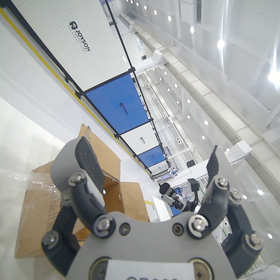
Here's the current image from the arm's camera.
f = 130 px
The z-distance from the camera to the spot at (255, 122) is 589.1 cm.
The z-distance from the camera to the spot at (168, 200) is 53.0 cm.
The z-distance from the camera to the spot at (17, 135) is 42.8 cm.
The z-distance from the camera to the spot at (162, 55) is 897.4 cm.
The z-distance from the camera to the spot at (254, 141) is 581.3 cm.
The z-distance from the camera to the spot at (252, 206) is 598.4 cm.
